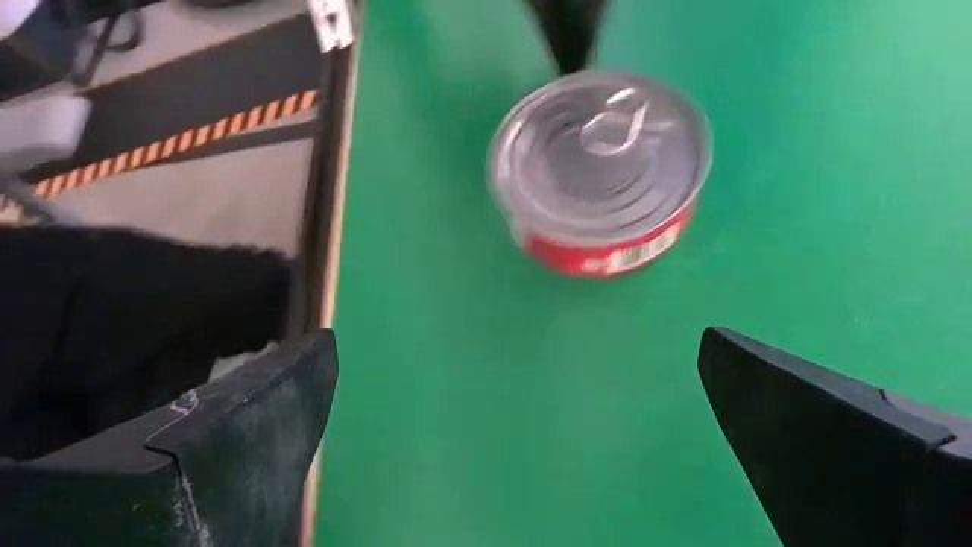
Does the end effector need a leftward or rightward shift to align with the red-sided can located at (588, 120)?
Right, that's it.

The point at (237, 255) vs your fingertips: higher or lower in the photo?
The point at (237, 255) is higher in the photo.

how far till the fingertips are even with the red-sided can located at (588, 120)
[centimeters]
That'd be 11.0 centimeters.

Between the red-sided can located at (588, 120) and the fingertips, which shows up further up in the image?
The red-sided can located at (588, 120) is further up in the image.

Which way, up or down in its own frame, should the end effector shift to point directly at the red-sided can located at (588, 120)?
You'd move up.

